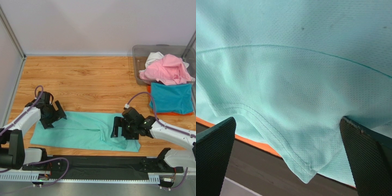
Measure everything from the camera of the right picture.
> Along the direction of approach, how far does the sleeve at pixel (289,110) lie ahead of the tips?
Roughly 1 centimeter.
